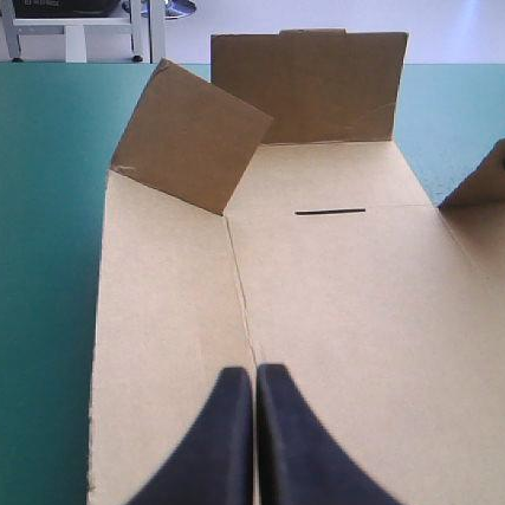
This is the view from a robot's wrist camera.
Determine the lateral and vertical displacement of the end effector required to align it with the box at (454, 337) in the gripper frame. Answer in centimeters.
Shift 14 centimeters to the right and 12 centimeters down.

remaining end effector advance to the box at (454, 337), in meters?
0.24 meters along the approach axis.

